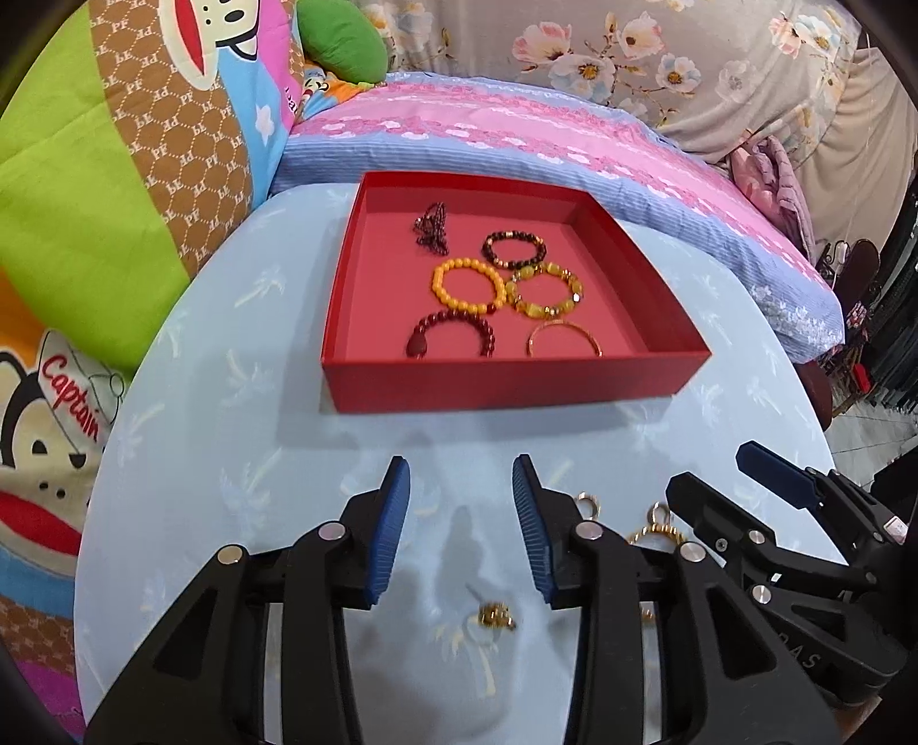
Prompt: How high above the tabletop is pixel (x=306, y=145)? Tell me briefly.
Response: Its height is 1.3 inches.

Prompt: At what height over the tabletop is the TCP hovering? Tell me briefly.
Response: The drop is 2.1 inches.

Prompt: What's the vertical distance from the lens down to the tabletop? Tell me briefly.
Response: The camera is at 7.0 inches.

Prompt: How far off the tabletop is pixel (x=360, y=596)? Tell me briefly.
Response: Its height is 3.7 inches.

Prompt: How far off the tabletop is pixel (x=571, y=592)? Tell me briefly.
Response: It's 4.0 inches up.

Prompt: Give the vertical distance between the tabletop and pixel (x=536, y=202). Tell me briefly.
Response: It's 0.9 inches up.

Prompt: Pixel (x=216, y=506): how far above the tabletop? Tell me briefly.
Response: It's 0.0 inches up.

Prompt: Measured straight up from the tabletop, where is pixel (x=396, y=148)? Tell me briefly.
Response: It's 1.1 inches up.

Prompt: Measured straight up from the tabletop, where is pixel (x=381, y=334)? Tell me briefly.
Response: Its height is 0.0 inches.

